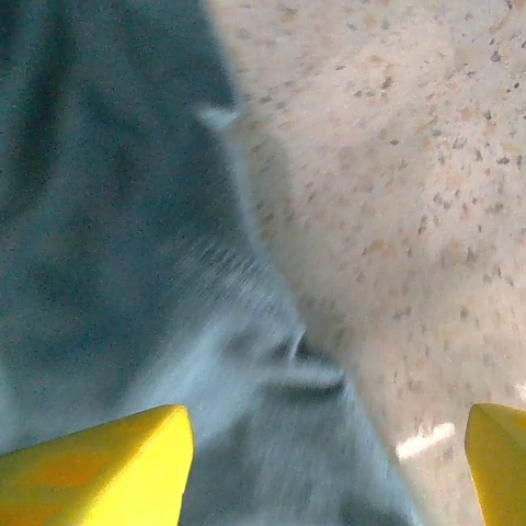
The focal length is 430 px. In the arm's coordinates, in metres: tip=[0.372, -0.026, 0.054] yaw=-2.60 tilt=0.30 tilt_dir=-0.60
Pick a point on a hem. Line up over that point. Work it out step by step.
Hem: at (287, 373)
Where the gripper would land: (345, 351)
Gap right in the image ≈ -0.019 m
Gap up in the image ≈ -0.008 m
Image right, in the arm's axes = (cos(yaw), sin(yaw)) = (cos(-2.60), sin(-2.60)) = (-0.857, -0.516)
Image up, in the arm's axes = (-sin(yaw), cos(yaw)) = (0.516, -0.857)
Move = gap right · image right + gap up · image up = -0.019 · (-0.857, -0.516) + (-0.008) · (0.516, -0.857) = (0.012, 0.017) m
New position = tip + move = (0.372, -0.026) + (0.012, 0.017) = (0.384, -0.009) m
Distance to move = √(0.012² + 0.017²) = 0.021 m
Lined up before moving (within 0.02 m)? 0.021 ≥ 0.02, so no
